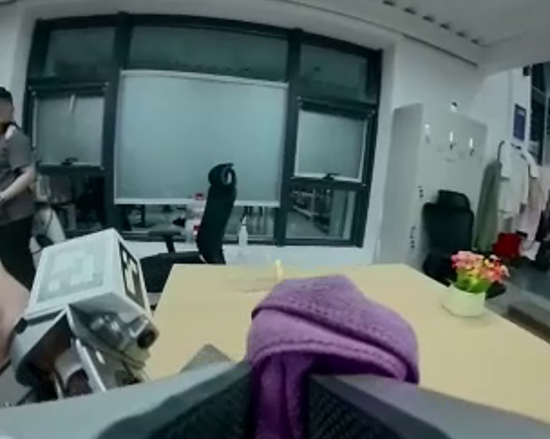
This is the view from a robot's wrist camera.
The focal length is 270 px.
Is the cloth at <326, 318> located more distant from the camera compared to point <286, 44>? Answer: no
Check: point <96, 134> nearer than 400 centimeters to camera? Answer: yes
How far is the cloth at <326, 318> from point <438, 364>, in cm? Answer: ~58 centimeters
Nearer to camera: point <509, 192>, or point <69, 298>? Answer: point <69, 298>
What distance is point <284, 111> from the camera at, in cm? Answer: ~255 centimeters
